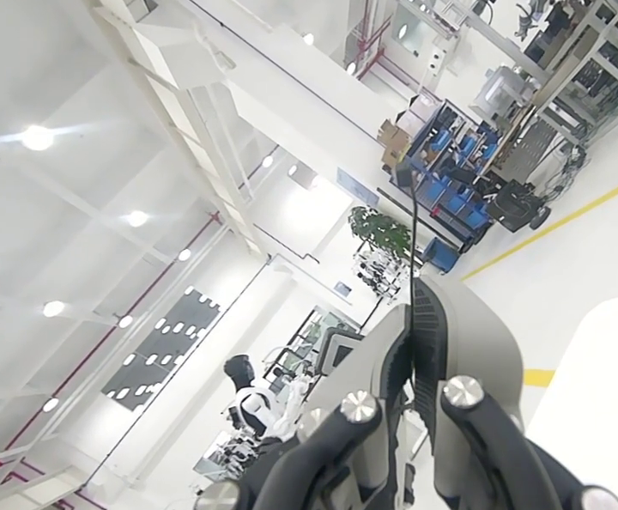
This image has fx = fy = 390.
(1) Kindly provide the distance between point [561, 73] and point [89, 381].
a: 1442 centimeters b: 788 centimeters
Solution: b: 788 centimeters
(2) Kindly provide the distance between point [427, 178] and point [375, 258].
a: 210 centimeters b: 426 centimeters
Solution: a: 210 centimeters
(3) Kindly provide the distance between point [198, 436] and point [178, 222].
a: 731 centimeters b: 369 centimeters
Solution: b: 369 centimeters
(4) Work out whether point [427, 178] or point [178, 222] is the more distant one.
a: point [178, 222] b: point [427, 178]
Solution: a: point [178, 222]
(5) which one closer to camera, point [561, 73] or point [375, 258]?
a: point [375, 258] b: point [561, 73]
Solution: b: point [561, 73]
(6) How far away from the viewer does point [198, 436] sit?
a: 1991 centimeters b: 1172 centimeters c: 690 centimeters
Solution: c: 690 centimeters
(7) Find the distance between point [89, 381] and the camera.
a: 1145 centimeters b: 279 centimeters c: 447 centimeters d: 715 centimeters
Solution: d: 715 centimeters
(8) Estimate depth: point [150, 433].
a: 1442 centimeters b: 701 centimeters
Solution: b: 701 centimeters
